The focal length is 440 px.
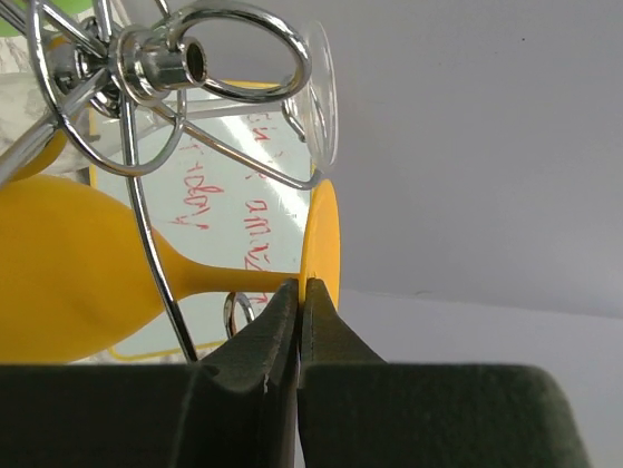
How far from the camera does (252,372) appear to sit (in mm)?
73

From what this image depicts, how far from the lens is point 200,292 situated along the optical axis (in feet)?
0.54

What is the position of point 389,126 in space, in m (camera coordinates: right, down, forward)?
(0.112, -0.154, 0.622)

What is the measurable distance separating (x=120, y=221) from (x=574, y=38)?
1.674ft

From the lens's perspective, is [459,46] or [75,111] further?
[459,46]

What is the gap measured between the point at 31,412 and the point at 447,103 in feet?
1.97

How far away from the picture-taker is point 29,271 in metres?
0.15

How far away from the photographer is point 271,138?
57.6 cm

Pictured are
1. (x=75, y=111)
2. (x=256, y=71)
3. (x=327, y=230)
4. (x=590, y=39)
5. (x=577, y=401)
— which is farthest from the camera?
(x=577, y=401)

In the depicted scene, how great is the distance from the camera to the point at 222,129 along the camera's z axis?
0.55m

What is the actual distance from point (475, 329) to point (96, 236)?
89.5 centimetres

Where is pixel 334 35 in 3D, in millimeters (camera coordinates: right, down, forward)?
(29, -243, 531)

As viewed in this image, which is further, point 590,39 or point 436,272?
point 436,272

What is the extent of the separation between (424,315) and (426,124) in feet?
1.64

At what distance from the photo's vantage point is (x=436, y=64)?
52.8 centimetres

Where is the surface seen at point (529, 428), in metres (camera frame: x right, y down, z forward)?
(0.016, 0.014, 0.030)

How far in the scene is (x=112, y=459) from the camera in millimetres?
30

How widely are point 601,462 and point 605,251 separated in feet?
1.19

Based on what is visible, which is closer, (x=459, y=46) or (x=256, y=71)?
(x=459, y=46)

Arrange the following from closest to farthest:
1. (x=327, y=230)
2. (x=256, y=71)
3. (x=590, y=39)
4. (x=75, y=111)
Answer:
(x=75, y=111) < (x=327, y=230) < (x=590, y=39) < (x=256, y=71)

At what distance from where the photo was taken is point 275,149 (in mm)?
581

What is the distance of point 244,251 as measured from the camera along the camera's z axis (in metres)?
0.59

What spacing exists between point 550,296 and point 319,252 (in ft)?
2.90
